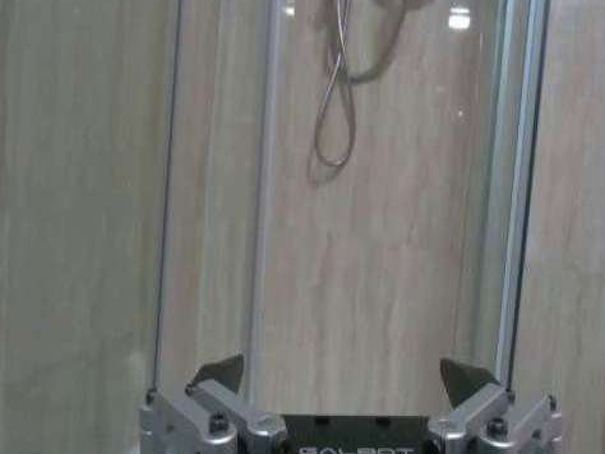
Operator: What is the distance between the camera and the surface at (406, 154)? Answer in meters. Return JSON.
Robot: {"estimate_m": 1.21}
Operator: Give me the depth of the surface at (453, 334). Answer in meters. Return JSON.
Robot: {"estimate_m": 1.18}
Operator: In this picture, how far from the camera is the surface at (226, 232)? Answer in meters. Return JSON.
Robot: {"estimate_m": 1.34}
